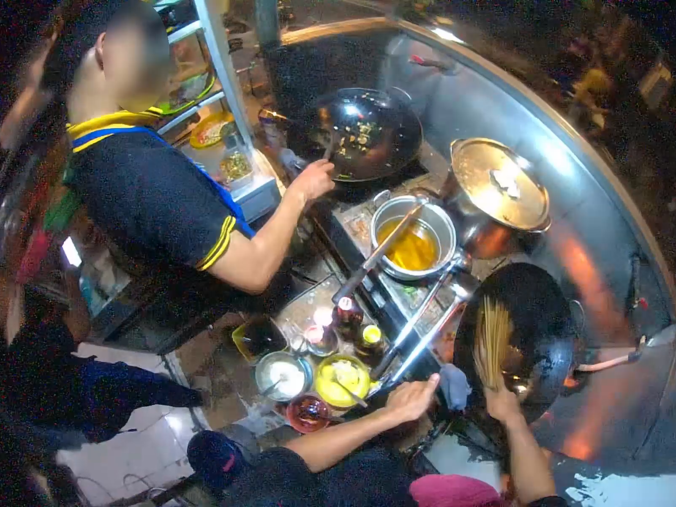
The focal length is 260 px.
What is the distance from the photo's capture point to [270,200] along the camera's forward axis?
0.925m

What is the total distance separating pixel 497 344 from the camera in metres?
0.588

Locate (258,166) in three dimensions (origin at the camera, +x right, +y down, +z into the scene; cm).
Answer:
(-29.2, -31.2, 87.0)

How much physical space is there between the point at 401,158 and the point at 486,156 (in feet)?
1.128

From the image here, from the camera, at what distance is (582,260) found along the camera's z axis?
1.948 feet

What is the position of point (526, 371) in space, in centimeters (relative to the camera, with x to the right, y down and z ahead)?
(55.9, 35.5, 56.8)

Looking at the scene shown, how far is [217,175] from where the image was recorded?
823 millimetres

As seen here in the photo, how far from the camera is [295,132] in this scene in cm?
122.7

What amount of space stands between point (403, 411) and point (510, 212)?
55.0 centimetres

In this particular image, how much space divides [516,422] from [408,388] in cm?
24.7

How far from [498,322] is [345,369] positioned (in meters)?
0.454

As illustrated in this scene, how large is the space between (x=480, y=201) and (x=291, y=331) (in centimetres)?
61.3

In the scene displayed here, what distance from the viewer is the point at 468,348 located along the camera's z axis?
0.615 meters

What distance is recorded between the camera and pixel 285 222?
49.7 cm

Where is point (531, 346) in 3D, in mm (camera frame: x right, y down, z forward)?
(587, 285, 594)

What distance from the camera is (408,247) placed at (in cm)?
75.6

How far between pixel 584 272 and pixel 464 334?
0.516m

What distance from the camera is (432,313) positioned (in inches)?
26.04
